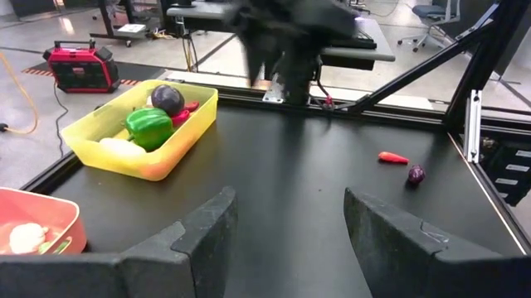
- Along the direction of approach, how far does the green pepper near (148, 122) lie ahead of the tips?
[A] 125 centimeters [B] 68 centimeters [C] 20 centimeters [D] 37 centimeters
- D
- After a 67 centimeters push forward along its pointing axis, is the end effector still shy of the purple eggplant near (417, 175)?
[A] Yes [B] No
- B
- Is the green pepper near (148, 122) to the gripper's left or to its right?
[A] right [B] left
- B
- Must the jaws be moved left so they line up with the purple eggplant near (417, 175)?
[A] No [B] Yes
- A
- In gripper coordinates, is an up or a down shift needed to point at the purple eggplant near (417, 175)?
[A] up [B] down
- B
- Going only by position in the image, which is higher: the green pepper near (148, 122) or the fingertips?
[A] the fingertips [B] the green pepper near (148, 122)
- B
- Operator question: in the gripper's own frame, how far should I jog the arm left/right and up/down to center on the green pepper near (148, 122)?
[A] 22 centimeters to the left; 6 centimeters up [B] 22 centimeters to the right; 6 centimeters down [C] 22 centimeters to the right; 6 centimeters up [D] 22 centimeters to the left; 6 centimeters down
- D
